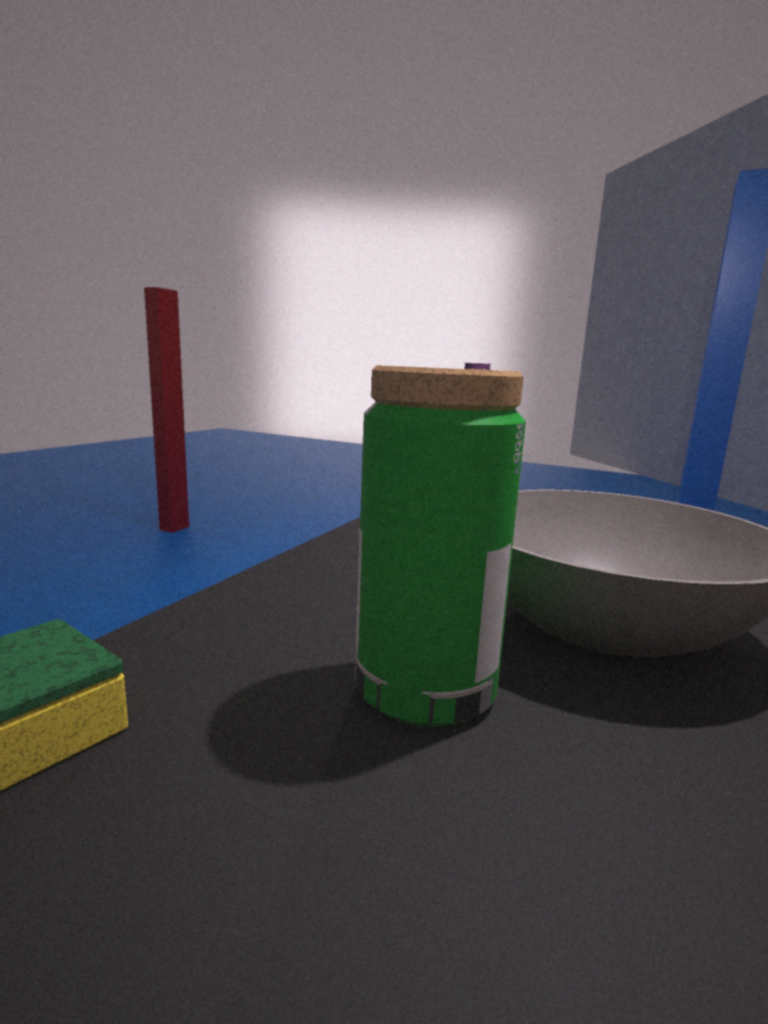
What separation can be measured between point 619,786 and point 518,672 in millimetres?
84

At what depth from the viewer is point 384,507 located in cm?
22.4

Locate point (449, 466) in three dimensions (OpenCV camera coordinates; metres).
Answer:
(0.025, -0.017, 0.210)

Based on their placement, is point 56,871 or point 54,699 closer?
point 56,871

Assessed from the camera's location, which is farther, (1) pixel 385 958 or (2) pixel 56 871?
(2) pixel 56 871

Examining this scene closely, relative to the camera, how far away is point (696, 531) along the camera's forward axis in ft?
1.27

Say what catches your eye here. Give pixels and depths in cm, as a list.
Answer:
- jar (436, 539): 21.7 cm

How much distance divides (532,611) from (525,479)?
4002mm

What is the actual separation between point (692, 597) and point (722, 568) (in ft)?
0.45

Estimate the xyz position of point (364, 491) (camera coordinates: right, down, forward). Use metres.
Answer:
(-0.008, -0.009, 0.237)

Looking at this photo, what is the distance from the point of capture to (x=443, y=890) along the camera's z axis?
6.66 inches

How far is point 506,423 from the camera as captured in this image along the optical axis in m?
0.21

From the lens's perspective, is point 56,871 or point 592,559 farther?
point 592,559

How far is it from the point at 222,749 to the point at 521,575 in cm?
16.3

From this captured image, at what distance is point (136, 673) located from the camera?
27.7 cm

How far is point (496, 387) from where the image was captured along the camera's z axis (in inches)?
8.24

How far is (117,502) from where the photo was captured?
9.933ft

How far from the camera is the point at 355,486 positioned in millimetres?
3679
